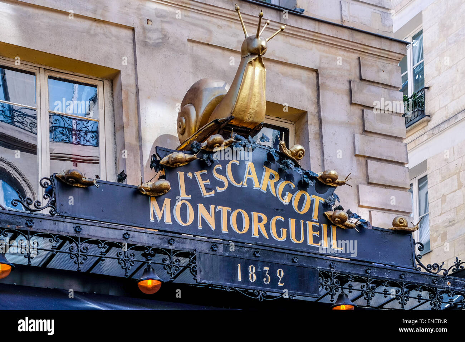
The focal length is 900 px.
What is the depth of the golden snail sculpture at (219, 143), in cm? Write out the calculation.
Endpoints: (201, 147), (233, 137)
Real span ≈ 36.9 cm
Span in pixels = √((233 - 201)² + (147 - 137)²) = 34 px
Depth = focal length · real span / span in pixels = 900 · 36.9 / 34 = 976.8 cm
